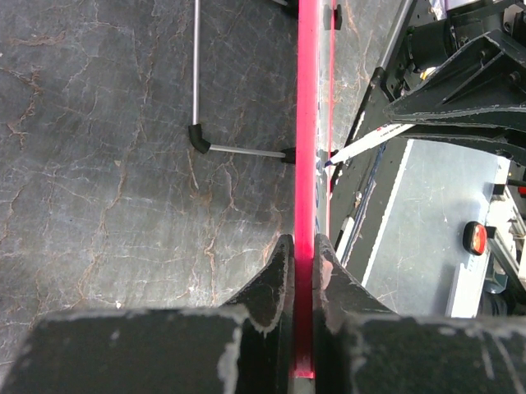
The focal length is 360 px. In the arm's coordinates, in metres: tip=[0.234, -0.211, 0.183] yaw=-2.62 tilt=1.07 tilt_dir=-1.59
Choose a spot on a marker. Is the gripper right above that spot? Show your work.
Marker: pixel (386, 131)
Spot straight below the gripper: (150, 218)
Error right in the image ≈ 0.112 m
Error up in the image ≈ 0.062 m
Image right, in the arm's axes = (cos(yaw), sin(yaw)) = (cos(-2.62), sin(-2.62)) = (-0.867, -0.498)
Image up, in the arm's axes = (-sin(yaw), cos(yaw)) = (0.498, -0.867)
Move = error right × image right + error up × image up = 0.112 × (-0.867, -0.498) + 0.062 × (0.498, -0.867) = (-0.066, -0.110) m
Target = tip + move = (0.234, -0.211) + (-0.066, -0.110) = (0.168, -0.321) m
Length of the move = √((-0.066)² + (-0.110)²) = 0.128 m
Lined up (within 0.02 m)? 0.128 ≥ 0.02, so no
